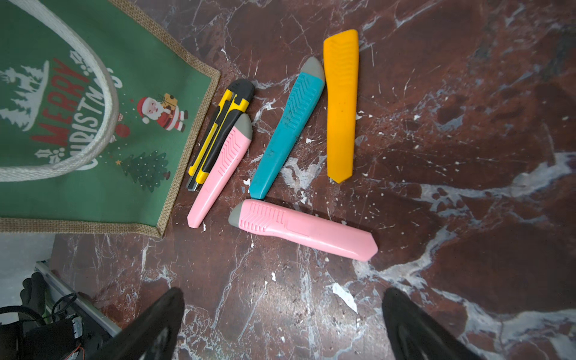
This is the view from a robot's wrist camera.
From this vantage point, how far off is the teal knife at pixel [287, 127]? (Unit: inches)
About 8.7 in.
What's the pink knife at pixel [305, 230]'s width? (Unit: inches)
About 1.1 in.
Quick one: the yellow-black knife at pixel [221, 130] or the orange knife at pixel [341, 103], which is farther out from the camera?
The yellow-black knife.
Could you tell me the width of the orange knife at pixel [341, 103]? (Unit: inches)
About 1.1 in.
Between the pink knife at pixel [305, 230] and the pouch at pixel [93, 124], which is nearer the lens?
The pink knife.
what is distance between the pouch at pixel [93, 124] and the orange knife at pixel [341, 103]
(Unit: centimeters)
About 27.3 cm.
